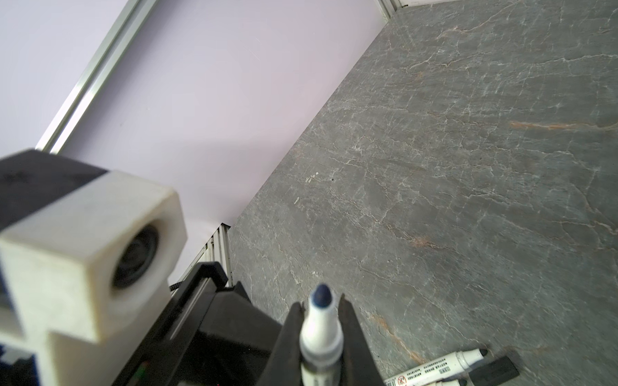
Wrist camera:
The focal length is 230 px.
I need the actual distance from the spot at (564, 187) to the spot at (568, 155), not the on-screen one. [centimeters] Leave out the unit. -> 3.2
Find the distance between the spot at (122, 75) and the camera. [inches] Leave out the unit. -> 18.2
